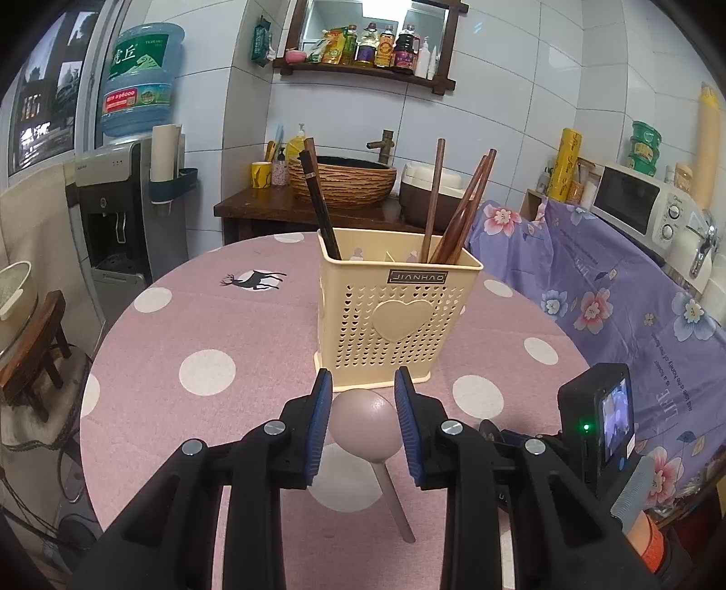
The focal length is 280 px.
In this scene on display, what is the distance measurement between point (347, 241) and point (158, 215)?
0.790m

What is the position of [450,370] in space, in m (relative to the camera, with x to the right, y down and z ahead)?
(0.111, 0.085, 0.340)

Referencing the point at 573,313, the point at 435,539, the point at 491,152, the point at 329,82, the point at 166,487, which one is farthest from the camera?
the point at 329,82

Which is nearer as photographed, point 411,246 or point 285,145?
point 411,246

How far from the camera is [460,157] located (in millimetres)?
1094

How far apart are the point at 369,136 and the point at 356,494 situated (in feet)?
4.072

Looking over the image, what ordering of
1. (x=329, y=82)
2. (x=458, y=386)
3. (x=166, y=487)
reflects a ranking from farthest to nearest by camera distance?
(x=329, y=82) > (x=458, y=386) > (x=166, y=487)

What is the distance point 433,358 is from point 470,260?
115mm

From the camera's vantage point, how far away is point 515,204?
1.201 meters

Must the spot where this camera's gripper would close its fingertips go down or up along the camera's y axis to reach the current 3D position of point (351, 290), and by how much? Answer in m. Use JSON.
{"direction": "up", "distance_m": 0.046}

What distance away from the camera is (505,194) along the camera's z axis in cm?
117.6

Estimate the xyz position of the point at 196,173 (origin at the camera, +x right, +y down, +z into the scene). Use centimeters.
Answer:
(-54.7, -42.9, 71.8)

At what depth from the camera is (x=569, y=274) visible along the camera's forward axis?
32.48 inches

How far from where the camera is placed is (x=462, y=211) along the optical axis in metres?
0.263

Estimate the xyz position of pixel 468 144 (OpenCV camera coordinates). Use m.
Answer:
(0.481, -0.732, 1.056)

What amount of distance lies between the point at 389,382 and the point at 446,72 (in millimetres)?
1249

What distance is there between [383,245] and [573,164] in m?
1.212

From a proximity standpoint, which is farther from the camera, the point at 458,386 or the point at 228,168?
the point at 228,168

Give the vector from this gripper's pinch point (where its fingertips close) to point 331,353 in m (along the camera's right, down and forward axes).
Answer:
(-0.029, 0.011, 0.126)

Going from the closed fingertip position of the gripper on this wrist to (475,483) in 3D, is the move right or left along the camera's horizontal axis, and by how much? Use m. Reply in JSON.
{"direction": "right", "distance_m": 0.028}

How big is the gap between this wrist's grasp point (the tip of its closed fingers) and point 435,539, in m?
0.174

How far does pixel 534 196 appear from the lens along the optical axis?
110.5cm

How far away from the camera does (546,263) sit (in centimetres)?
87.3

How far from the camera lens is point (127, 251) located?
0.636m

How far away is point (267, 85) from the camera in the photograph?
860 mm

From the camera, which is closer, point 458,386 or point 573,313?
point 458,386

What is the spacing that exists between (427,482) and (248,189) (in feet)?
3.780
